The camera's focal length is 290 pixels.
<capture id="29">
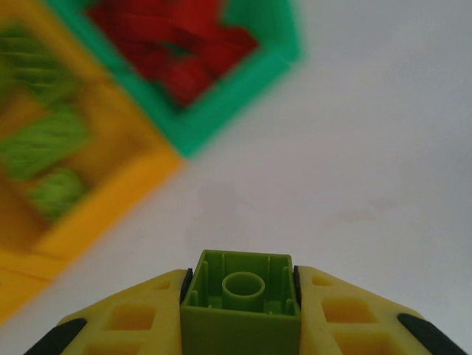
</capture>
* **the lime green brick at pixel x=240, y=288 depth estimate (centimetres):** 8.7
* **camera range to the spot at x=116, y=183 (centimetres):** 18.6
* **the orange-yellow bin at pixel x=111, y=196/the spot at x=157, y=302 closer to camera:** spot at x=157, y=302
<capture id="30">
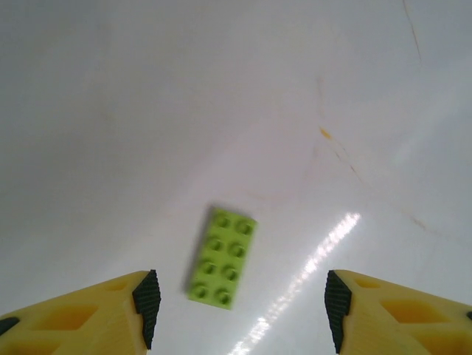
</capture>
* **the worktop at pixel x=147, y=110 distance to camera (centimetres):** 20.5
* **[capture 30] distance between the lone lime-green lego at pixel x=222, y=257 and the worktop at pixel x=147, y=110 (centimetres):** 11.5
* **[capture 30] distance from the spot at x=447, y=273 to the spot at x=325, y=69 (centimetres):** 20.0
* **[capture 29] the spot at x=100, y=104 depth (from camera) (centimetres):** 22.8
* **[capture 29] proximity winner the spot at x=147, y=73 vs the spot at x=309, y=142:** spot at x=147, y=73
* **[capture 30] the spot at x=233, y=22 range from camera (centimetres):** 22.3
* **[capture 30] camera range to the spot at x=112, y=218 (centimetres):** 19.5
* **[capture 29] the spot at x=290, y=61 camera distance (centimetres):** 21.6
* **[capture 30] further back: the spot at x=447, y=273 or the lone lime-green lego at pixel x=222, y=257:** spot at x=447, y=273
